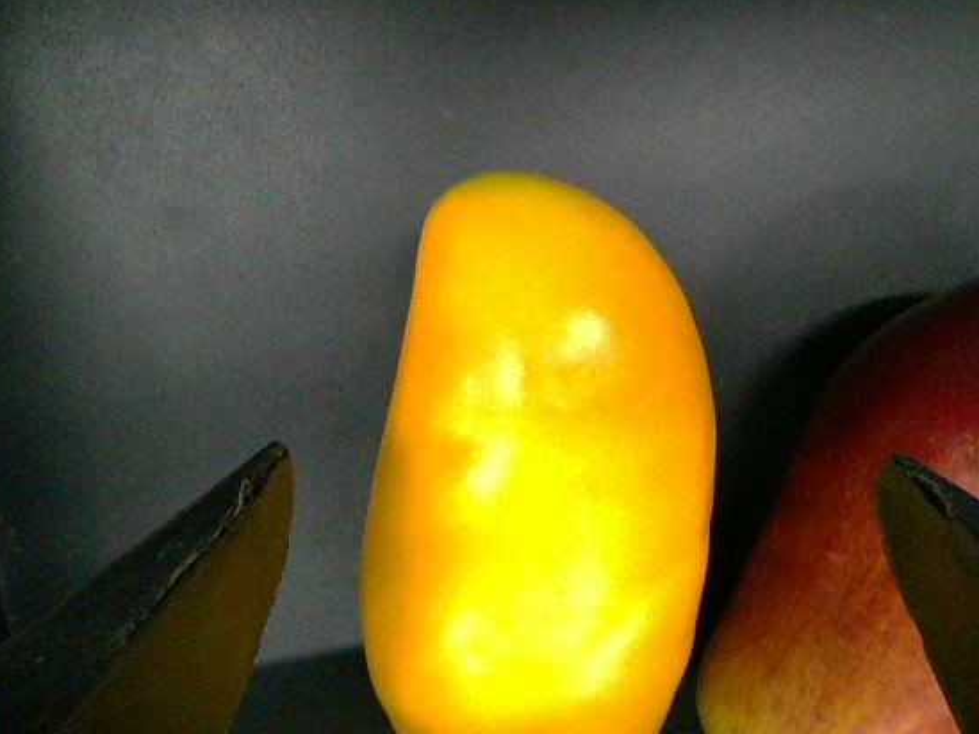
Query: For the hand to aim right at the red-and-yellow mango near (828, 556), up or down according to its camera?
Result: down
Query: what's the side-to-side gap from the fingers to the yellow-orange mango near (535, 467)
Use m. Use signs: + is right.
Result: -0.006
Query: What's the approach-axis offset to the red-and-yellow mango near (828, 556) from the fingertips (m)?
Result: 0.011
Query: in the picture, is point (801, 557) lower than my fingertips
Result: yes
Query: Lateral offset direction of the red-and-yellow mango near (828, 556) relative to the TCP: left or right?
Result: right
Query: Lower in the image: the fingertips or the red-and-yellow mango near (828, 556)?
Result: the red-and-yellow mango near (828, 556)
